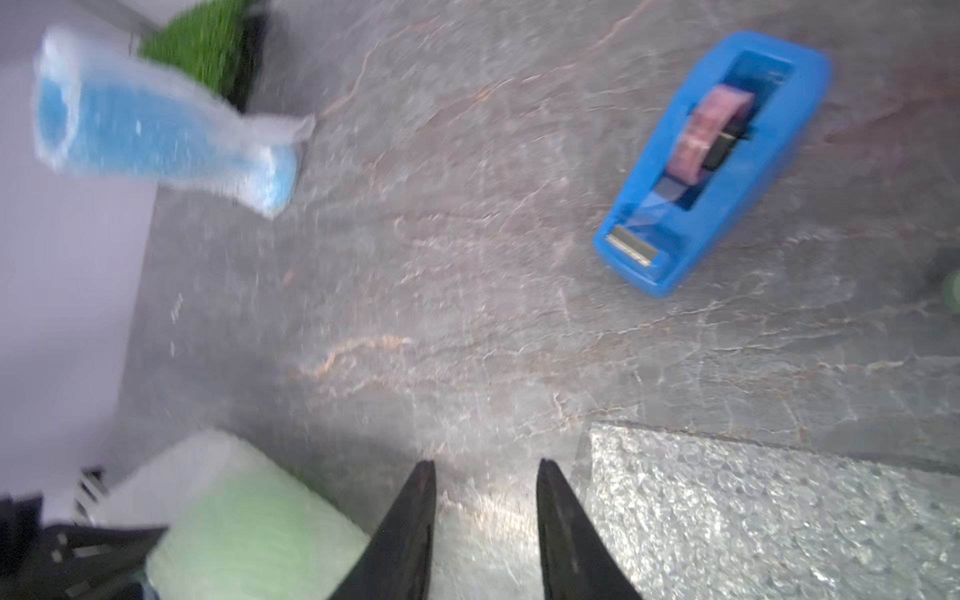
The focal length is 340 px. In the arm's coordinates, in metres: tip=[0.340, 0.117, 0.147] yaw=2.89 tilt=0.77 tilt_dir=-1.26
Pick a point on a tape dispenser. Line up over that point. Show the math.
Tape dispenser: pixel (712, 161)
Spot straight below the gripper: (582, 412)
Error right in the picture ≈ 0.074 m
Error up in the picture ≈ 0.117 m
Picture right, in the arm's axes = (cos(yaw), sin(yaw)) = (cos(2.89), sin(2.89)) = (-0.969, 0.249)
Picture up, in the arm's axes = (-sin(yaw), cos(yaw)) = (-0.249, -0.969)
Move = error right × picture right + error up × picture up = 0.074 × (-0.969, 0.249) + 0.117 × (-0.249, -0.969) = (-0.101, -0.095) m
New position = tip + move = (0.340, 0.117) + (-0.101, -0.095) = (0.239, 0.022) m
Length of the move = √((-0.101)² + (-0.095)²) = 0.139 m
Lined up to begin with (within 0.02 m)? 0.139 ≥ 0.02, so no
